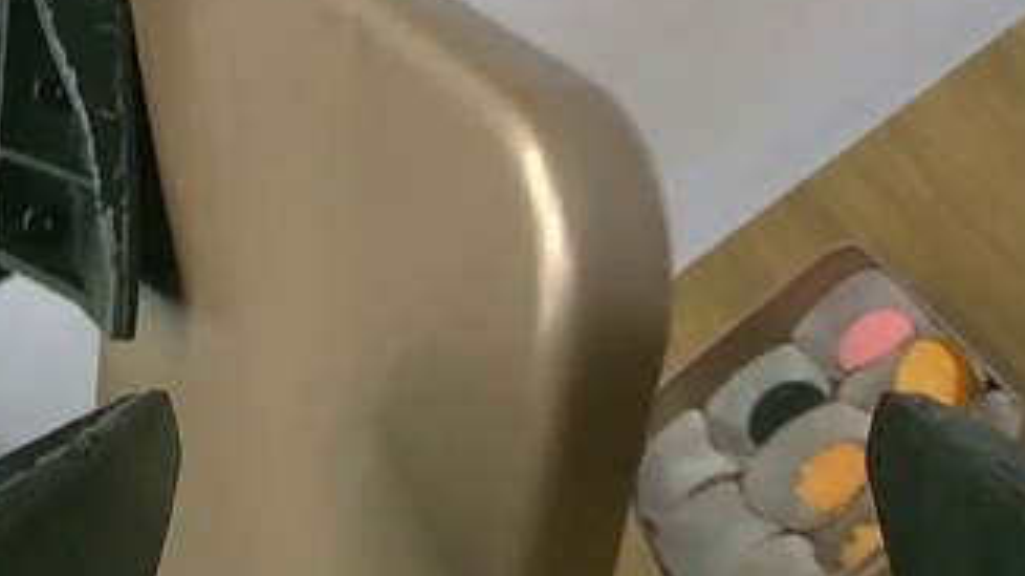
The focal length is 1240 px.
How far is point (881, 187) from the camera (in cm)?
77.0
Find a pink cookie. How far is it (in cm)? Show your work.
Position in the image: (878, 332)
Edge pixels: (837, 361), (905, 315)
Apparent span = √((905 − 837)² + (361 − 315)²) = 82 px
True span ≈ 4.3 cm
Depth = focal length × true span ÷ apparent span = 1240 × 4.3 ÷ 82 = 65.0 cm
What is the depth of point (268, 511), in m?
0.186
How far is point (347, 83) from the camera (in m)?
0.152
